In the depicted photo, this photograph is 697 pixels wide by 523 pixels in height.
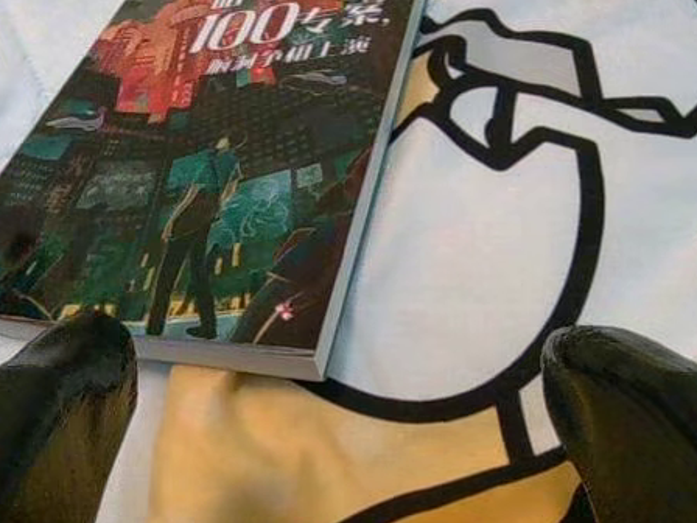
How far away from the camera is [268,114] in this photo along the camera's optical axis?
202mm

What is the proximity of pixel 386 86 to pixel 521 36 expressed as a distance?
0.056m

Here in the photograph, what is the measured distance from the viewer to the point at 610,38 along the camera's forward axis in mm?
212

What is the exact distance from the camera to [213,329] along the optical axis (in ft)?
0.499

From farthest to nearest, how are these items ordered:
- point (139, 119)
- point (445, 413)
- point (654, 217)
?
point (139, 119), point (654, 217), point (445, 413)

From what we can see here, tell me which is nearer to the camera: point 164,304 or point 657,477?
point 657,477

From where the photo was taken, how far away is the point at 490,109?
199 millimetres

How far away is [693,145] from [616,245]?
0.041 m

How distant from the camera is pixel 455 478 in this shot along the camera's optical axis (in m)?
0.140

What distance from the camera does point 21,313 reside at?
0.173 metres

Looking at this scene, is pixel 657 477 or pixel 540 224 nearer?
pixel 657 477

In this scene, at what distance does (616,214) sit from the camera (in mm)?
172

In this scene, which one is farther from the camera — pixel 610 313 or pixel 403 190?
pixel 403 190

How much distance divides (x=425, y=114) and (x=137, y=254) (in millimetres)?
98

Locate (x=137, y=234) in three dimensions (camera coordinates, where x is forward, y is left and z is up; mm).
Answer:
(182, 62, 8)

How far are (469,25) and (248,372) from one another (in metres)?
0.143

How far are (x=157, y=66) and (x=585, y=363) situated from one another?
0.659ft

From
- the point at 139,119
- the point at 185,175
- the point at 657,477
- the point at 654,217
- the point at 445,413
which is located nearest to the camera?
the point at 657,477

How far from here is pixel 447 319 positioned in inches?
6.31

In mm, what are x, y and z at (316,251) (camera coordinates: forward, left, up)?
(161, 8, 2)

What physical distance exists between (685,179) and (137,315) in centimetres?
15.0

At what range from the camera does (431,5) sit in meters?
0.235

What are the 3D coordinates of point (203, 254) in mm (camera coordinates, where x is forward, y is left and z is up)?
(170, 40, 2)
